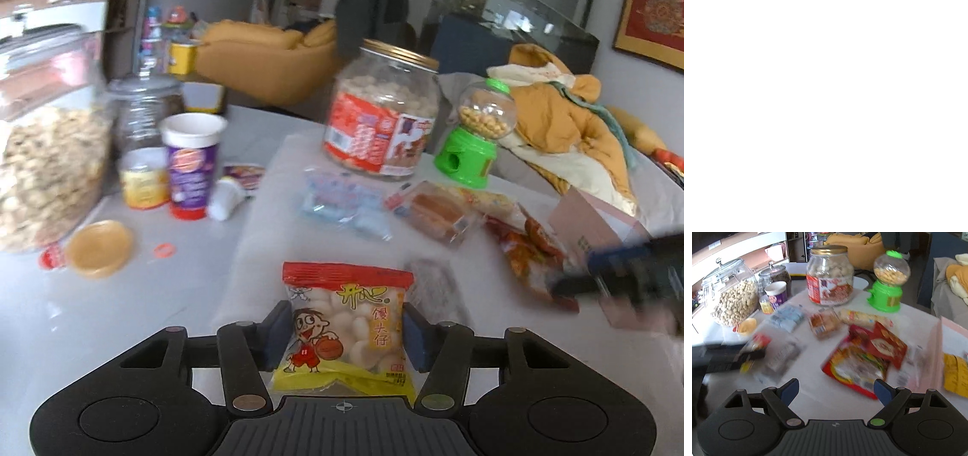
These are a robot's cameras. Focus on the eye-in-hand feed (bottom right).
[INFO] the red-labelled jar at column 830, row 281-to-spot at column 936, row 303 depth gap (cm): 59
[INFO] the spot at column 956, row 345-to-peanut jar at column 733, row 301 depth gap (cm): 28
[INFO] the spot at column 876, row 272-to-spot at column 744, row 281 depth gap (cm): 22
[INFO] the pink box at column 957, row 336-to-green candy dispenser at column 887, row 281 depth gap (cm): 8
